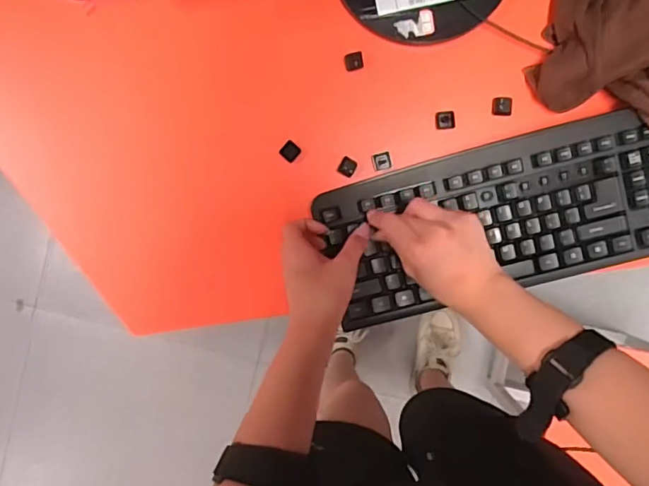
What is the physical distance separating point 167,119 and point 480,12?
346 mm

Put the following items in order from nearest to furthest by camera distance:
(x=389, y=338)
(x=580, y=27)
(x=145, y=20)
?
(x=580, y=27)
(x=145, y=20)
(x=389, y=338)

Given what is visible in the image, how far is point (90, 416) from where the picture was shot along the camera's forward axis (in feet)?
4.506

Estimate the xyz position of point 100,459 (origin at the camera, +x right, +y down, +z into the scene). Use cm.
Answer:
(-62.6, 60.6, 138.6)

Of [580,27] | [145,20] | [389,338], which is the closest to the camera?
[580,27]

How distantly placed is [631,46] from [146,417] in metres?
1.337

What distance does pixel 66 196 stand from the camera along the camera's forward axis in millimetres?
520

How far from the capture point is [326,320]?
1.282ft

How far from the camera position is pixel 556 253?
482mm

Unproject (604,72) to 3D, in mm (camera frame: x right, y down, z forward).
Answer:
(252, -154, 446)

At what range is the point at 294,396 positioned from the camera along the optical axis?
1.182 feet

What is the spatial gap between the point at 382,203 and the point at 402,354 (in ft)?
3.137

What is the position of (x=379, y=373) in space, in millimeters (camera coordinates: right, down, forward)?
(147, 351, 1332)

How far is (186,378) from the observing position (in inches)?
51.89

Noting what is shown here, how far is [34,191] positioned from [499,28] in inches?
19.66

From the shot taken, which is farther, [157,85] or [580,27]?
[157,85]

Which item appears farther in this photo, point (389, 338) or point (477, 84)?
point (389, 338)

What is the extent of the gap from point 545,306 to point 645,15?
264mm

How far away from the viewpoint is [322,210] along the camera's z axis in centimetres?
48.4

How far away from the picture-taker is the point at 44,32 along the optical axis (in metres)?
0.513

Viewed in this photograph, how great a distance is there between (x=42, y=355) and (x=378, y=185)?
1.288 m

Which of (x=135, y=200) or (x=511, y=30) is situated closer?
(x=511, y=30)

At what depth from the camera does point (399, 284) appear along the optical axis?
48.5cm
